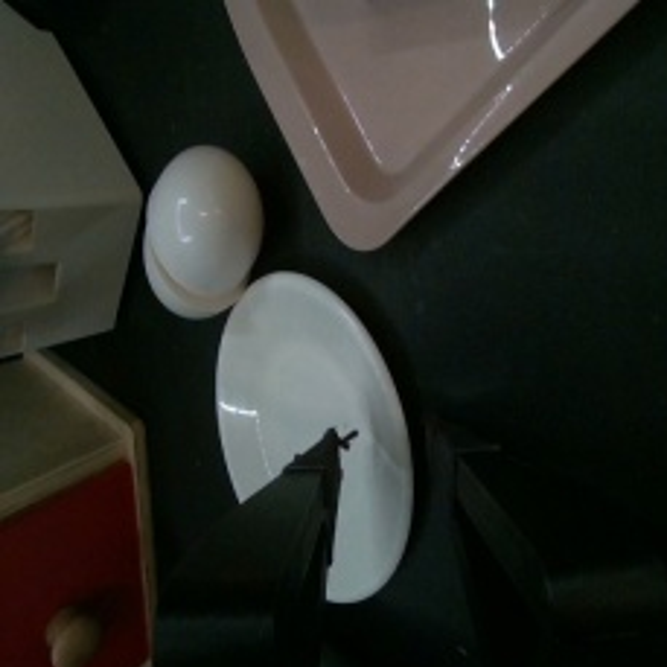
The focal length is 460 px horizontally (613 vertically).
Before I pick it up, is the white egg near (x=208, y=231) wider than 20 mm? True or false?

True.

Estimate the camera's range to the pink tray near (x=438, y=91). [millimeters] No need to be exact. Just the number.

120

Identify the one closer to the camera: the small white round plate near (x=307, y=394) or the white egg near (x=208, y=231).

white egg

